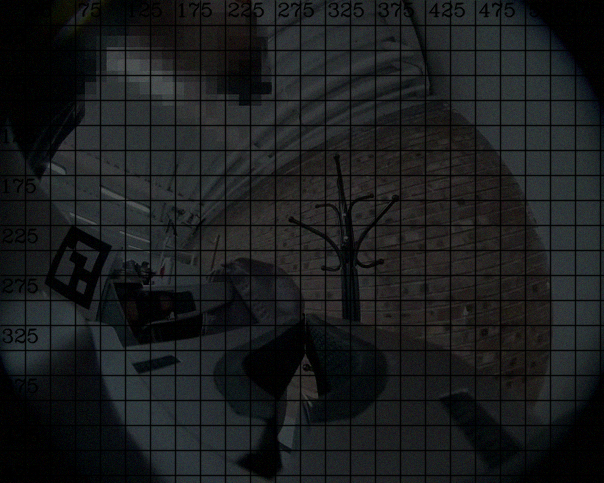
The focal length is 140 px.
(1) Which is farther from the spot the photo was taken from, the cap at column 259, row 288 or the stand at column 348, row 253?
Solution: stand
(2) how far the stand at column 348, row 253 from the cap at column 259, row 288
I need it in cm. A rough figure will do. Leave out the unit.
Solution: 35
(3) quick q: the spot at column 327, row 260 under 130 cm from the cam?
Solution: yes
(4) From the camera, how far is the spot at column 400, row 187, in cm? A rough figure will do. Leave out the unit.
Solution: 65
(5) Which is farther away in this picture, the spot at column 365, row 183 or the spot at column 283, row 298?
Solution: spot at column 365, row 183
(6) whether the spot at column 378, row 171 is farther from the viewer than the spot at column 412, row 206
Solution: yes
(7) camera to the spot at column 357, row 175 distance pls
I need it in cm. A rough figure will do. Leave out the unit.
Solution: 83
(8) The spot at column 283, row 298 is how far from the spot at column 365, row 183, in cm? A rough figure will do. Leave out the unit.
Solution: 85
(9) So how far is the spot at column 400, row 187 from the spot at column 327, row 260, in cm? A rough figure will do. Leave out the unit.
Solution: 58
